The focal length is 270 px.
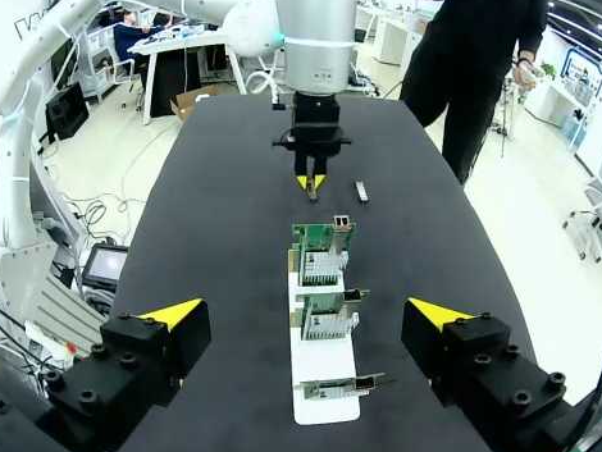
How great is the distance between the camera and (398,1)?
3814 mm

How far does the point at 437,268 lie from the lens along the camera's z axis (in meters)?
0.401

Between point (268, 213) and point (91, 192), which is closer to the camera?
point (268, 213)

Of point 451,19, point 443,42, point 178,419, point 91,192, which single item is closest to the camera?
point 178,419

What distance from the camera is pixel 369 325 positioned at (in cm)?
34.7

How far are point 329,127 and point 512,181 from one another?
88.44 inches

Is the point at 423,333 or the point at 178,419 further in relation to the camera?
the point at 178,419

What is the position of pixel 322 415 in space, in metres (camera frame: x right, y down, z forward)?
(0.022, 0.232, 0.271)

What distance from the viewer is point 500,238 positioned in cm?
140.5

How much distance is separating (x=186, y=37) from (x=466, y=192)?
7.984 ft

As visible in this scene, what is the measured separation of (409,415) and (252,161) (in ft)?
1.771

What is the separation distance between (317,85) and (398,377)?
402 mm

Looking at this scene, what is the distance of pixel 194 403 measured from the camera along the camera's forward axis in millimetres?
272

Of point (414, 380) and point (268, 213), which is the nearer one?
point (414, 380)

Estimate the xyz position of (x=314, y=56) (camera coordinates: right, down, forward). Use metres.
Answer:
(0.015, -0.212, 0.293)

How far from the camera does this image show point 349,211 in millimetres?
479

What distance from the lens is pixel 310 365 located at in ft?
1.029

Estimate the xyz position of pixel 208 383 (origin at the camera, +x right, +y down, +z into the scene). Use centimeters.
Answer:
(-12.1, 20.4, 29.2)

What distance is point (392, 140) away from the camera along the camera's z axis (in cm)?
62.9

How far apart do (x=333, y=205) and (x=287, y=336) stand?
248mm

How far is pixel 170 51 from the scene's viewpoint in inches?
69.80

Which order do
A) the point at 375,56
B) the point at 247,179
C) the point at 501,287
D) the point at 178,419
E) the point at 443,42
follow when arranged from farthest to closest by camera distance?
the point at 375,56, the point at 443,42, the point at 247,179, the point at 501,287, the point at 178,419

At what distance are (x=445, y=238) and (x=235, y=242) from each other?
14.37 inches
